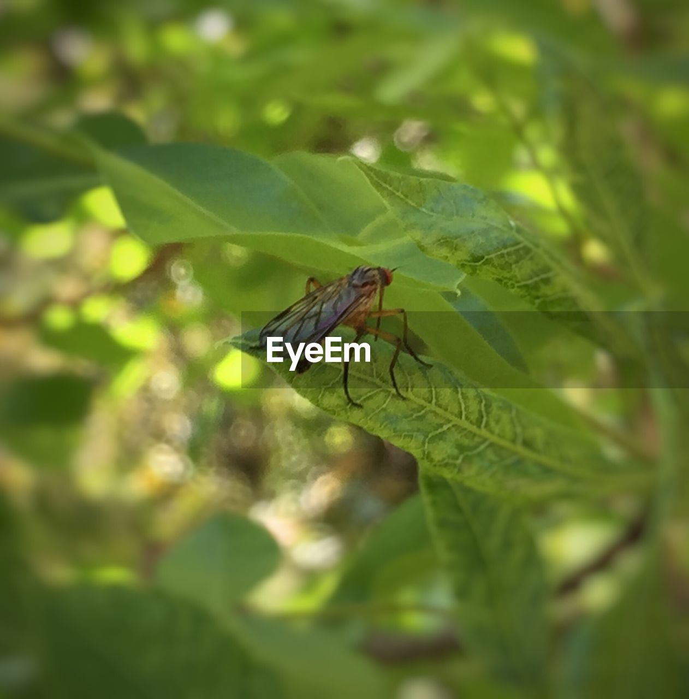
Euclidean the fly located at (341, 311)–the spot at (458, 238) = 13 mm
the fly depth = 98 mm
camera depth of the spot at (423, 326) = 96 mm
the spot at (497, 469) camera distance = 106 mm
